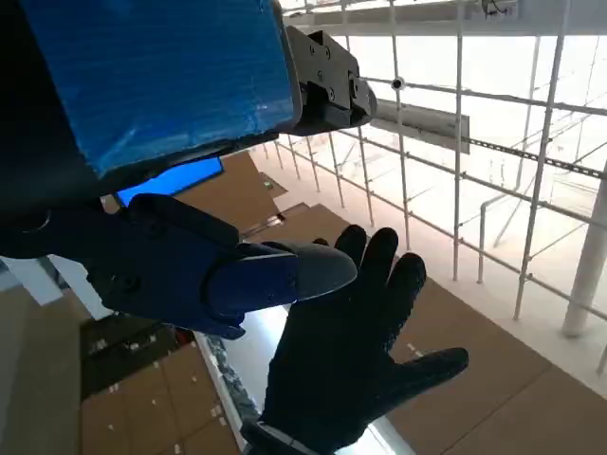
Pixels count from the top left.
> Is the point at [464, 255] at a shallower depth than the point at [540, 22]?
nope
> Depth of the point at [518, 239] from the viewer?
Around 8.9 feet.
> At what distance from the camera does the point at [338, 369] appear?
Around 0.8 feet.
